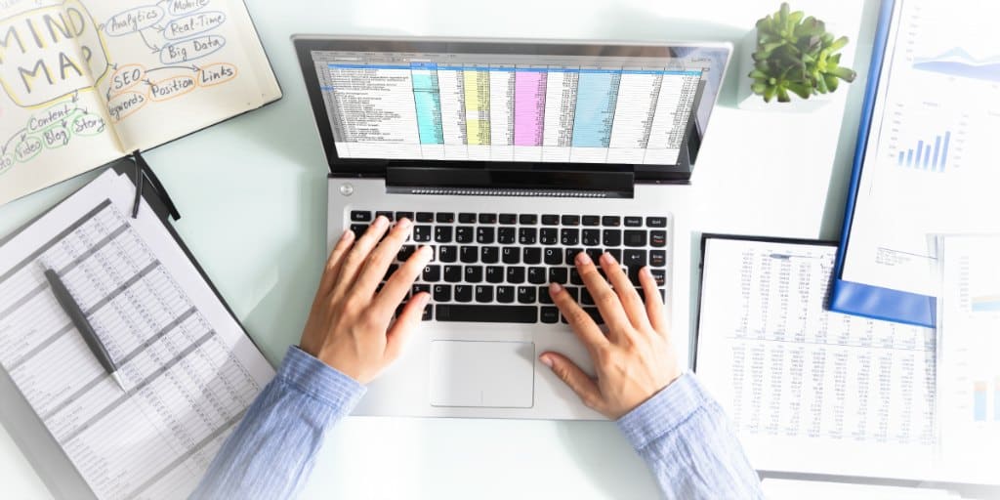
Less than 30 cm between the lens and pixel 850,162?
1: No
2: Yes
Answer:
1
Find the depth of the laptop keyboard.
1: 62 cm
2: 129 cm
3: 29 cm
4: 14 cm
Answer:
1
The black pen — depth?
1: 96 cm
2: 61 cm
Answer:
2
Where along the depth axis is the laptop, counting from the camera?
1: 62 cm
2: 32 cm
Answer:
1
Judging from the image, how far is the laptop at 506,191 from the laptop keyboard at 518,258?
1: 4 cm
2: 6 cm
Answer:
2
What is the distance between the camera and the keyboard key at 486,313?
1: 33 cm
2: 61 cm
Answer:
2
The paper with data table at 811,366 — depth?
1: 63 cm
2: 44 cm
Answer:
1
